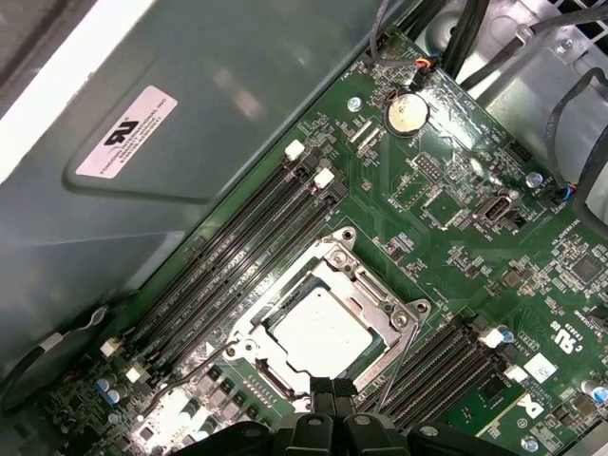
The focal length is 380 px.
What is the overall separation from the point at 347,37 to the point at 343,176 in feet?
0.218

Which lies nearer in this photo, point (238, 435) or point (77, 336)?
point (238, 435)

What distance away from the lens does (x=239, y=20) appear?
99 millimetres

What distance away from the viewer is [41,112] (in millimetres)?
60

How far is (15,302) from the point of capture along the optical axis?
0.125 metres

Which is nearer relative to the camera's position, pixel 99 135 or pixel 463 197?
pixel 99 135

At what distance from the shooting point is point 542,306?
19.6 centimetres

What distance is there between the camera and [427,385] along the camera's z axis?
201 millimetres

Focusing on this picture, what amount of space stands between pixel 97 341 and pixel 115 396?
34mm

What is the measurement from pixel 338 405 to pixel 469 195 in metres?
0.130

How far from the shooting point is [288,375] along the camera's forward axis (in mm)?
205

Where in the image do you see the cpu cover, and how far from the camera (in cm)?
(285, 295), 20.7 cm

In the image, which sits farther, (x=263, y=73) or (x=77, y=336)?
(x=77, y=336)

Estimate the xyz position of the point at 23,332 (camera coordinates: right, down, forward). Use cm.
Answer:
(-11.2, 4.0, 14.9)

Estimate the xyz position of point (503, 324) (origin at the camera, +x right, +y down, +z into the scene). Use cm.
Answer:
(10.7, 4.8, 19.8)

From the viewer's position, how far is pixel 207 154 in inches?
5.95

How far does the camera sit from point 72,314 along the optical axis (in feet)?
0.586

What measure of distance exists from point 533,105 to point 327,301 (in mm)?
155
